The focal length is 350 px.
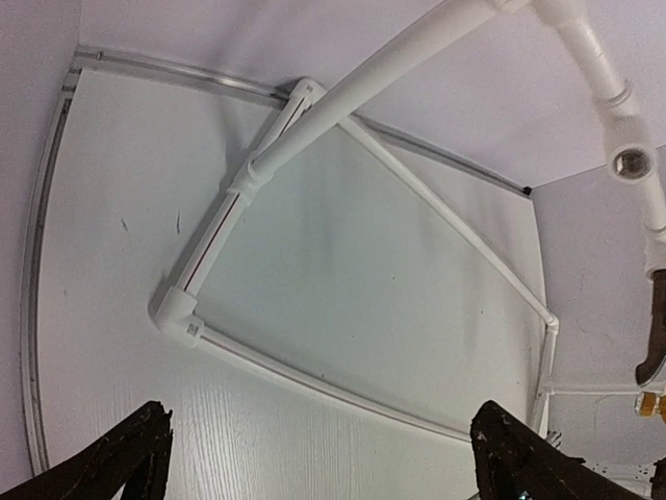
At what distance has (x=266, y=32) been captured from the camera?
40.3cm

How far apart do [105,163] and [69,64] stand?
157 millimetres

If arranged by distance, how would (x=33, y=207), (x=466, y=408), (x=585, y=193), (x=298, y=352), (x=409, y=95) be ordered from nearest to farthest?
1. (x=33, y=207)
2. (x=298, y=352)
3. (x=409, y=95)
4. (x=466, y=408)
5. (x=585, y=193)

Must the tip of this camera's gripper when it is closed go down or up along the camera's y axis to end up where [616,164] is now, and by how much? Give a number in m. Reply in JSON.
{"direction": "up", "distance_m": 0.104}

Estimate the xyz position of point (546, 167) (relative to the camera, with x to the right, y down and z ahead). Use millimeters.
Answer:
(597, -204, 807)

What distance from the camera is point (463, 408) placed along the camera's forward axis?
0.584 meters

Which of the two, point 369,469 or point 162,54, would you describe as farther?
point 369,469

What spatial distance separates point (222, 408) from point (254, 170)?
27.3 centimetres

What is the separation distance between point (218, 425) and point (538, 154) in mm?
865

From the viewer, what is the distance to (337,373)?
0.454 meters

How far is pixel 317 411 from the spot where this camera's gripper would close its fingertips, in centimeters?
37.1

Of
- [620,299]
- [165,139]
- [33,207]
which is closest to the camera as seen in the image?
[33,207]

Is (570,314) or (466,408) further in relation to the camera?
(570,314)

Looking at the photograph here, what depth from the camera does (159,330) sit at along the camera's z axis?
34.5 cm

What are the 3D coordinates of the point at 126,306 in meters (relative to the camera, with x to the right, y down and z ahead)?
(-0.208, 0.066, 0.330)

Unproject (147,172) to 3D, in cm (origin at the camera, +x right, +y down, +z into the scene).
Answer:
(-20.4, -8.2, 37.0)

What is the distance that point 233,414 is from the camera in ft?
1.204

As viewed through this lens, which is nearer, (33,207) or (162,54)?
(33,207)

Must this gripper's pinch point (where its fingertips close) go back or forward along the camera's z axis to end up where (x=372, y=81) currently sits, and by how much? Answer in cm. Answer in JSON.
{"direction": "forward", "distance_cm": 14.4}

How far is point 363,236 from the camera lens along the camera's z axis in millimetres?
527

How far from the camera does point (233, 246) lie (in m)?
0.412

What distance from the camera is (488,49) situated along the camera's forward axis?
0.422m

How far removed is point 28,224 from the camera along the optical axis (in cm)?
28.5

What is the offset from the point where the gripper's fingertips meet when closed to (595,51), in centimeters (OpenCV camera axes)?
(15.8, -16.4, 4.9)

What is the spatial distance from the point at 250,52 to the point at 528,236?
0.834 metres

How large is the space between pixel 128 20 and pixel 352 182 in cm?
39.8

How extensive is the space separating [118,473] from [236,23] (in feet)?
1.522
